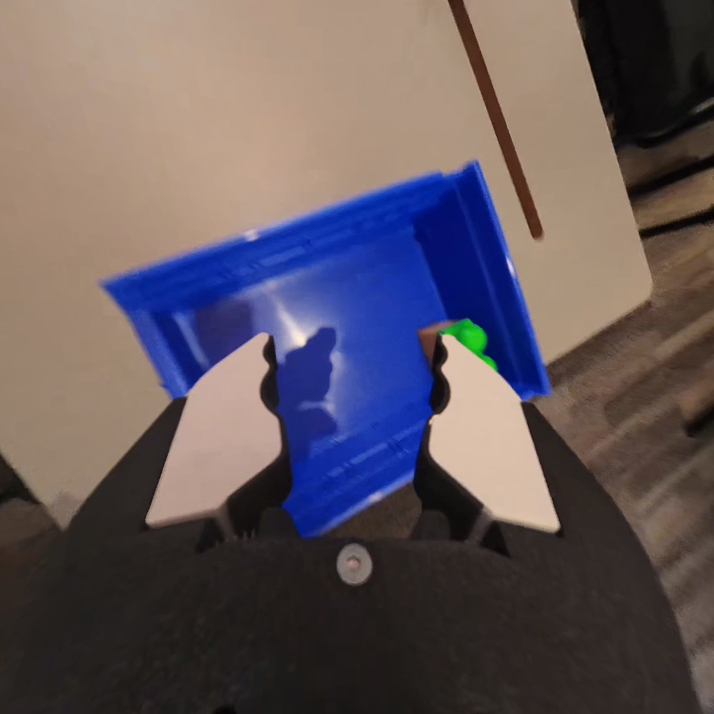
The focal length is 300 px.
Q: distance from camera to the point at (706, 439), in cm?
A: about 166.4 cm
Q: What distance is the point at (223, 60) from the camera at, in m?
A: about 0.277 m
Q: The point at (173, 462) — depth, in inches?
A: about 2.7 in
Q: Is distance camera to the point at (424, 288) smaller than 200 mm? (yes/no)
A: no
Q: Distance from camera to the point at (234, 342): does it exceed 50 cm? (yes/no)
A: no
